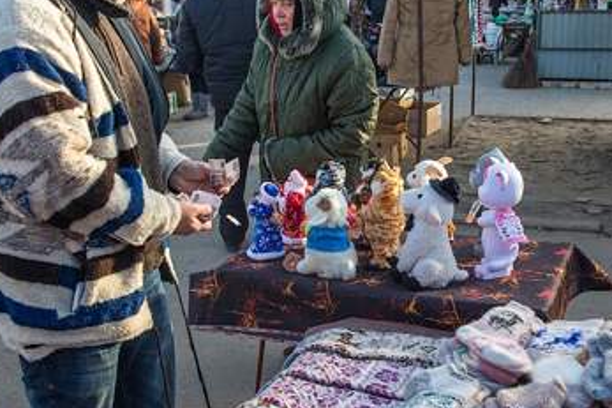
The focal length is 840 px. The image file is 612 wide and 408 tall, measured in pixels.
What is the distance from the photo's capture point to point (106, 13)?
1.89 m

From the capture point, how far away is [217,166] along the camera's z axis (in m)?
2.33

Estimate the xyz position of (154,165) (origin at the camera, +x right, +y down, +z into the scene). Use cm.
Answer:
(-37, -9, 205)

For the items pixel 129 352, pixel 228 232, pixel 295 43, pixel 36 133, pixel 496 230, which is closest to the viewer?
pixel 36 133

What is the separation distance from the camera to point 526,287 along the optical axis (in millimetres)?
2764

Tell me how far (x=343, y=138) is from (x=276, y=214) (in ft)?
2.09

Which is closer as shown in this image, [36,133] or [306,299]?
[36,133]

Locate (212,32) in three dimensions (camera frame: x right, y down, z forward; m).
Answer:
(-0.62, -1.13, 5.59)

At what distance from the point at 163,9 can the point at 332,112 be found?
13.5m

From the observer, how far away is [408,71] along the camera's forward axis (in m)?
7.69

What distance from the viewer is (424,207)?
110 inches

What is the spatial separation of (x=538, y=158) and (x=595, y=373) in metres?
6.12

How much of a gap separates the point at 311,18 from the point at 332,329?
1.50 m

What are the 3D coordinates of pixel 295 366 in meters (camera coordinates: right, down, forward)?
(-0.03, 0.46, 2.39)

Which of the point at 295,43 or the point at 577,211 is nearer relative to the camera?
the point at 295,43

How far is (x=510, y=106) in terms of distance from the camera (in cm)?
1077

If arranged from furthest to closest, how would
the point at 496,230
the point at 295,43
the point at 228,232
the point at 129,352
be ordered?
the point at 228,232
the point at 295,43
the point at 496,230
the point at 129,352

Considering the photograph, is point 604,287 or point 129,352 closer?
point 129,352

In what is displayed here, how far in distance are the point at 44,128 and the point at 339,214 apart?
1413mm

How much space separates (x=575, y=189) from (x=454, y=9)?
1.97 m

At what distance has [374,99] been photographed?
3.71 metres

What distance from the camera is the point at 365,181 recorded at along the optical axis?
318 cm

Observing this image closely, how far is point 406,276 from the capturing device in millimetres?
2806
